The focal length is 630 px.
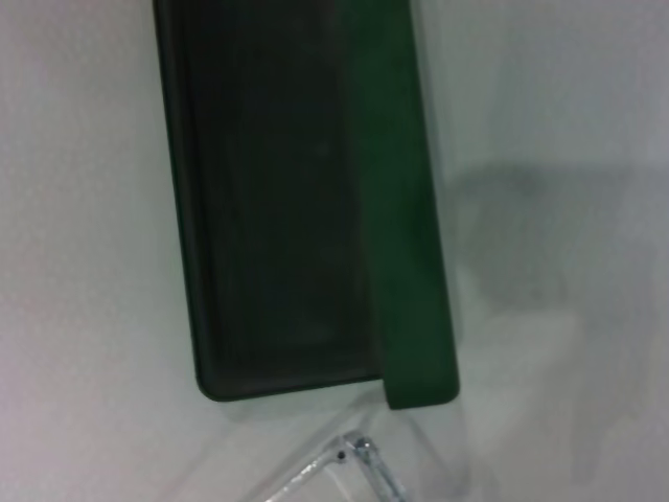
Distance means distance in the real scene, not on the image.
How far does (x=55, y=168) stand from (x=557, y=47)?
184 millimetres

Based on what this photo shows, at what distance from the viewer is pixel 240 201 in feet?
0.686

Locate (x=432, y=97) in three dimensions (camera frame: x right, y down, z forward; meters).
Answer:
(0.033, -0.056, 0.230)

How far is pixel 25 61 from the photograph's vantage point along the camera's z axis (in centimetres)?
21.0

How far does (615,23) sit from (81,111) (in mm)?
198

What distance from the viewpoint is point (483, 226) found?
9.05 inches

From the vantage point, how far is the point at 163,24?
0.691ft

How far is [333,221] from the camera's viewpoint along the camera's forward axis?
213 millimetres

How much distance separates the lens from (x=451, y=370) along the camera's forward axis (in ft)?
0.482

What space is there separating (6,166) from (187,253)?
2.54 inches

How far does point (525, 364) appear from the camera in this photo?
228mm

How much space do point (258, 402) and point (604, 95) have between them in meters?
0.170

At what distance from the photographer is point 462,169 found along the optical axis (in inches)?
9.06

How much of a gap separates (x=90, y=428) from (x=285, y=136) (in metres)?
0.113

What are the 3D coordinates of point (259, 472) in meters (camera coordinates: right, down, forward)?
(-0.027, 0.072, 0.209)

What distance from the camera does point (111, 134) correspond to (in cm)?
21.2

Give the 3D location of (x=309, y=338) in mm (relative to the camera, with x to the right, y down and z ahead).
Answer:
(-10, 28, 207)
